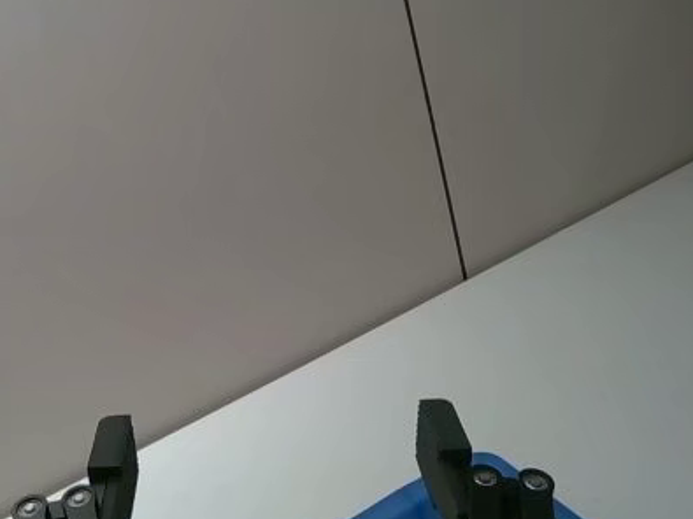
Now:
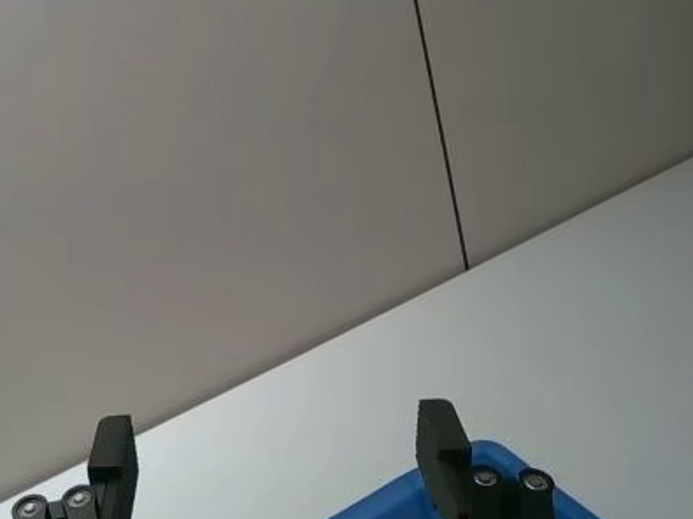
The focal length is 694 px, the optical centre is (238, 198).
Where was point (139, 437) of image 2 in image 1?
[141, 451]
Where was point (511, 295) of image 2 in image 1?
[510, 304]
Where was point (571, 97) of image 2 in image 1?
[566, 106]
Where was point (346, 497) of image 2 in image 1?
[347, 509]
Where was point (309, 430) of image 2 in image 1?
[310, 442]
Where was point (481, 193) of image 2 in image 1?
[479, 203]
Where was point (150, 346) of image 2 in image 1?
[150, 360]
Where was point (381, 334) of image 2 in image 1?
[381, 344]
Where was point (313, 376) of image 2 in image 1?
[313, 387]
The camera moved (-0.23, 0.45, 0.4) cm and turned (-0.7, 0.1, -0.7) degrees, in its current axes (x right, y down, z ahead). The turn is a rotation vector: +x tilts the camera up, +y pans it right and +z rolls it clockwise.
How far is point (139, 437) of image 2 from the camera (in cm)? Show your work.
Same point in image 1: (141, 451)
Lens distortion: small
Without the rotation = (141, 451) rotated by (0.7, -0.1, 0.7) degrees = (137, 440)
Parallax in y = 440 - 437 = 3 px, too small to triangulate
Depth ≈ 58.9 cm
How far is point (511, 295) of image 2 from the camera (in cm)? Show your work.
Same point in image 1: (510, 304)
Lens distortion: small
Without the rotation = (510, 304) rotated by (0.7, -0.1, 0.7) degrees = (507, 299)
Parallax in x = 507 - 511 = -4 px, too small to triangulate
Depth ≈ 63.6 cm
